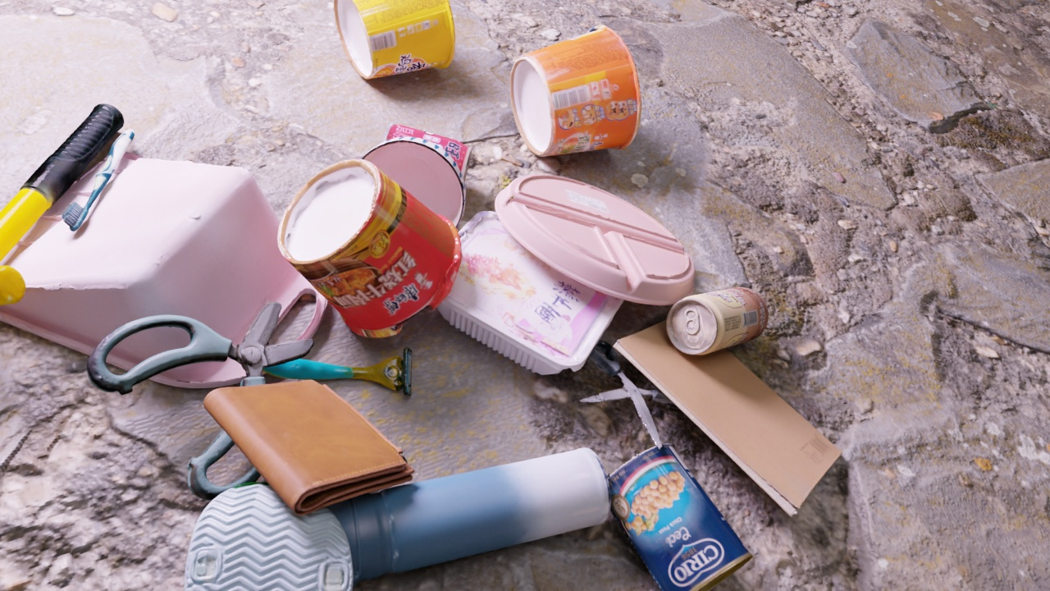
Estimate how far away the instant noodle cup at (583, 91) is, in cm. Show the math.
Edges: (510, 92), (640, 92)
Actual size across the view ≈ 15.9 cm
Size in pixels = 640 − 510 = 130 px
Focal length ≈ 750 px
Distance = focal length × actual size ÷ size in pixels = 750 × 15.9 ÷ 130 = 91.7 cm
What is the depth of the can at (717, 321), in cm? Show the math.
Edges: (666, 329), (768, 310)
Actual size across the view ≈ 10.5 cm
Size in pixels = √((768 − 666)² + (329 − 310)²) = 104 px
Distance = focal length × actual size ÷ size in pixels = 750 × 10.5 ÷ 104 = 75.7 cm
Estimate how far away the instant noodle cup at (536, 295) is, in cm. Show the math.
Edges: (459, 230), (605, 330)
Actual size across the view ≈ 17.4 cm
Size in pixels = √((605 − 459)² + (330 − 230)²) = 177 px
Distance = focal length × actual size ÷ size in pixels = 750 × 17.4 ÷ 177 = 73.7 cm
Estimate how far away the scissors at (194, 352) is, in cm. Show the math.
Edges: (118, 328), (257, 479)
Actual size across the view ≈ 16.0 cm
Size in pixels = √((257 − 118)² + (479 − 328)²) = 205 px
Distance = focal length × actual size ÷ size in pixels = 750 × 16.0 ÷ 205 = 58.5 cm
